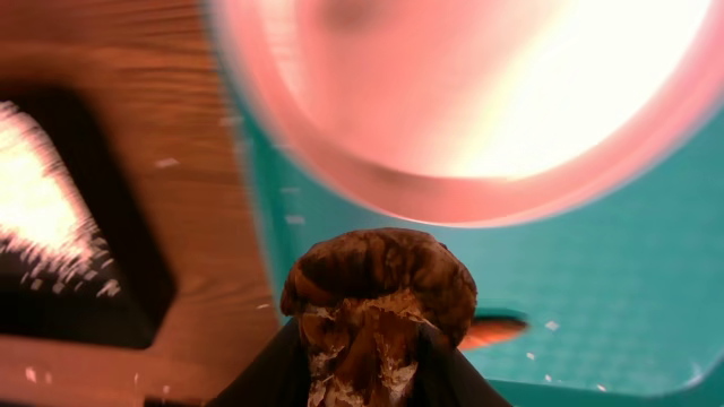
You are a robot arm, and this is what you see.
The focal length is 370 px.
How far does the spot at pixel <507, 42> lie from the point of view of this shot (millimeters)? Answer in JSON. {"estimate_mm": 150}
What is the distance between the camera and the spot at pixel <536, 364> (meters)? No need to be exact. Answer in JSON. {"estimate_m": 0.26}
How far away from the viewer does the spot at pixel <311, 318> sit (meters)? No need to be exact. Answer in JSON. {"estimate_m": 0.08}
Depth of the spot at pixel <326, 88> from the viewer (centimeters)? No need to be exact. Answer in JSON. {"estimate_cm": 17}
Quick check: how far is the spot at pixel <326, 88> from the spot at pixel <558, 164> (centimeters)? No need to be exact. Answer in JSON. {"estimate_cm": 12}
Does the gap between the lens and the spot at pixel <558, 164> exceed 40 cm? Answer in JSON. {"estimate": false}
